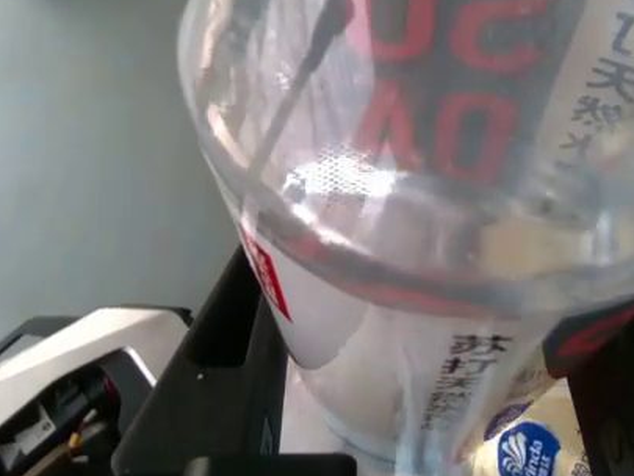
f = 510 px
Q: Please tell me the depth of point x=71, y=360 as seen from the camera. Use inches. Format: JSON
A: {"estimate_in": 32.3}
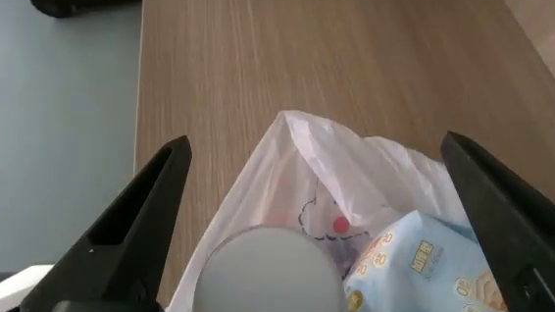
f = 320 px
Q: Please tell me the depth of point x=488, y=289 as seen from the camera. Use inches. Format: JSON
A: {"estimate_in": 6.7}
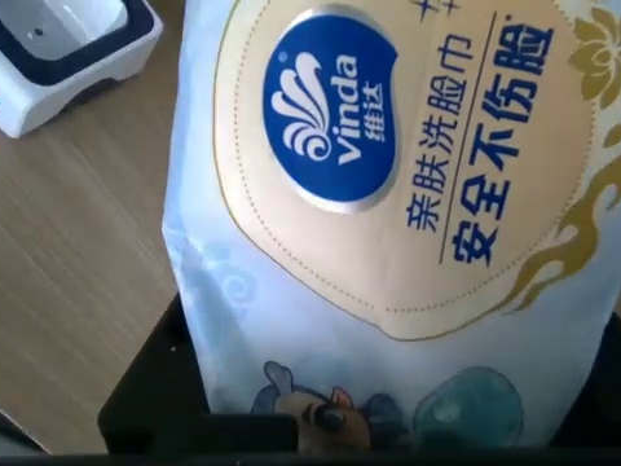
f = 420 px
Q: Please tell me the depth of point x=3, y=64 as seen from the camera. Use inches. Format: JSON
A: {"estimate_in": 9.7}
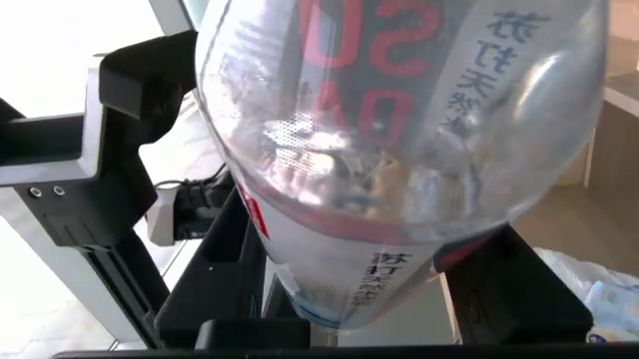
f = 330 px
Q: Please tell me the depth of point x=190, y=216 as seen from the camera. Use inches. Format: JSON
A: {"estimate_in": 30.3}
